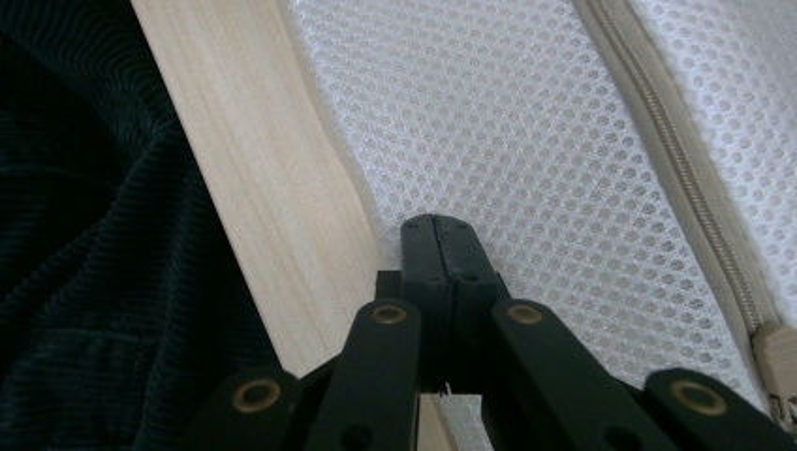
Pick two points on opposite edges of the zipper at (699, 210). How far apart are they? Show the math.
Physical size ≈ 1.3 cm
Edge pixels: (679, 220), (729, 197)
Size in pixels = √((729 - 679)² + (220 - 197)²) = 55 px
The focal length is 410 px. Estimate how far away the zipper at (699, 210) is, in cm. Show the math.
Depth = focal length · physical size / size in pixels = 410 · 1.3 / 55 = 9.7 cm
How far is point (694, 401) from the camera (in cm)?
5.2
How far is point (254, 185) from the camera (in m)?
0.12
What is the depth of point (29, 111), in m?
0.15
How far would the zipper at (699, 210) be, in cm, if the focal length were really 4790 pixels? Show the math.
Depth = focal length · physical size / size in pixels = 4790 · 1.3 / 55 = 113.2 cm
